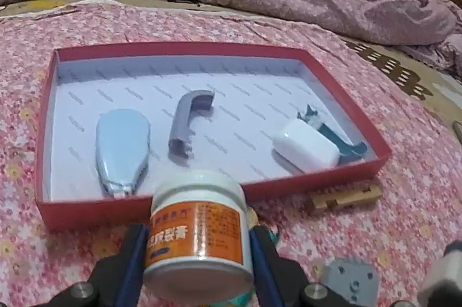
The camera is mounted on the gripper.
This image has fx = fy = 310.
When you look at this photo, can you tell me which of the two, the white jar at pixel (197, 236) or the grey handle at pixel (183, 121), is positioned farther away from the camera that took it? Answer in a sentence.
Looking at the white jar at pixel (197, 236) and the grey handle at pixel (183, 121), the one further back is the grey handle.
Is the white jar at pixel (197, 236)'s width under 3 inches?
Yes.
How distant is the red tray at pixel (241, 146) from the blue case at pixel (122, 150)? Answer in a sentence.
From the blue case at pixel (122, 150) to the red tray at pixel (241, 146) it is 4 inches.
Compute the depth of the white box at pixel (304, 144) in camera coordinates. Answer in a sentence.
In camera coordinates, the white box at pixel (304, 144) has a depth of 9 inches.
